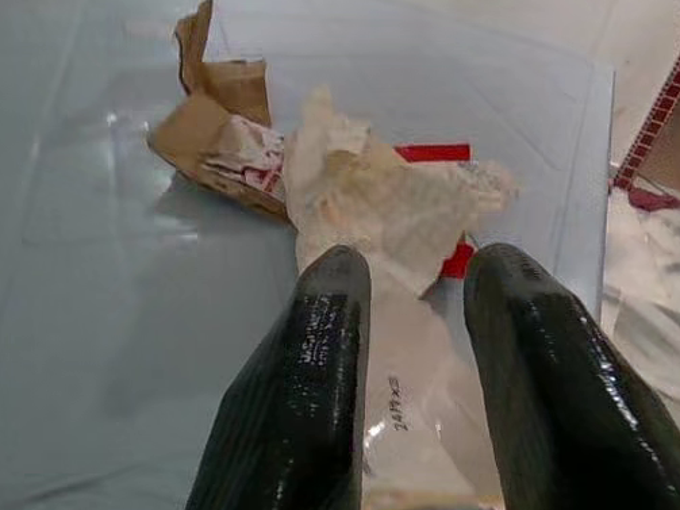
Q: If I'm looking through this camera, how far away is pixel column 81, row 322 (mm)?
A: 208 mm
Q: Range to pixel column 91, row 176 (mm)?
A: 282 mm
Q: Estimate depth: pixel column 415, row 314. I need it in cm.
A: 24.1 cm
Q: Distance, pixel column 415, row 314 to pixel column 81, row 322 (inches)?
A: 5.2 in
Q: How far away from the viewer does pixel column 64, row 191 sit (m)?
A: 0.267 m
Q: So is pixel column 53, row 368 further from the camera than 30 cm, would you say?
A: no
